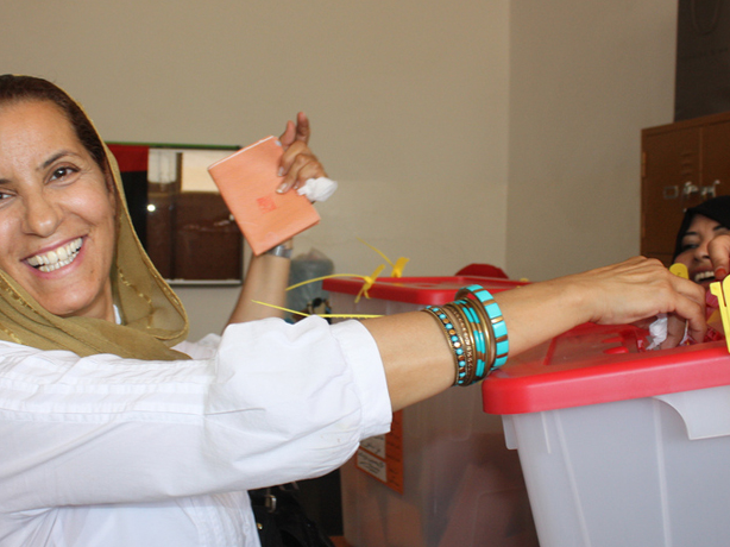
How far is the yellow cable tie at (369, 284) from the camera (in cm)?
112.1
